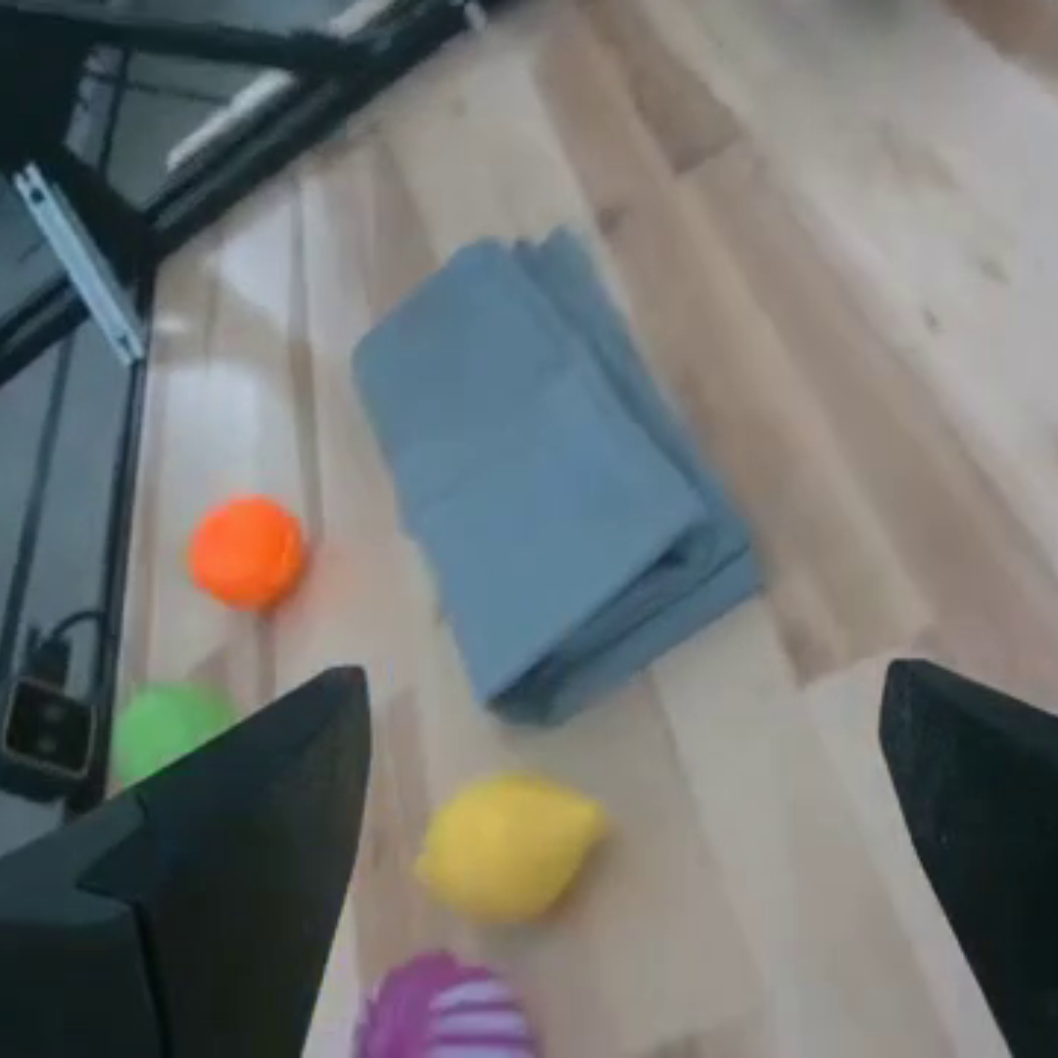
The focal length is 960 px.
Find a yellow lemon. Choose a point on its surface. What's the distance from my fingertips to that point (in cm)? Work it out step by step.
Where the fingertips would meet: at (631, 696), depth ≈ 10.9 cm
Yellow lemon: at (512, 836), depth ≈ 28.1 cm
Forward = object depth - fingertip depth = 28.1 - 10.9 = 17.2 cm
Right of the fingertips ≈ -1.8 cm
Down from the fingertips ≈ 7.0 cm
Total distance = √(forward² + right² + down²) = √(17.2² + (-1.8)² + 7.0²) = 18.7 cm
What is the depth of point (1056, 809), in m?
0.076
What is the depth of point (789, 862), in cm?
27.0
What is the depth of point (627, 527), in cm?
31.7
